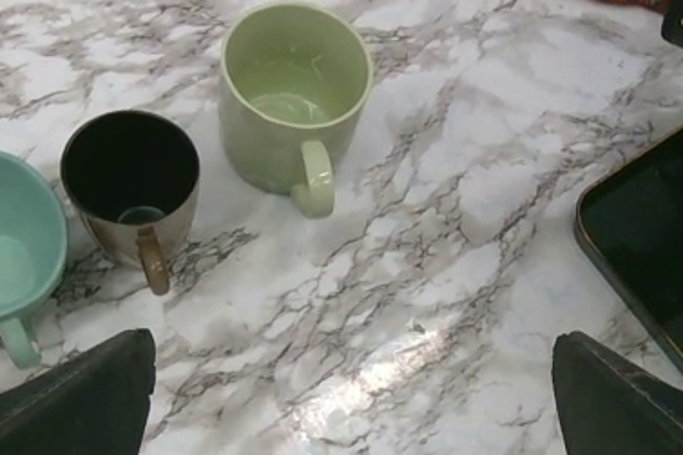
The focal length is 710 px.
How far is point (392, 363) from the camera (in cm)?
43.7
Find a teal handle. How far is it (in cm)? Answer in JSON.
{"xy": [17, 332], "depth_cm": 34.4}
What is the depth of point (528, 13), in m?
0.580
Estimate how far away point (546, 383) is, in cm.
45.5
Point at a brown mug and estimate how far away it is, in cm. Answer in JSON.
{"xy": [129, 167], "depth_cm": 39.8}
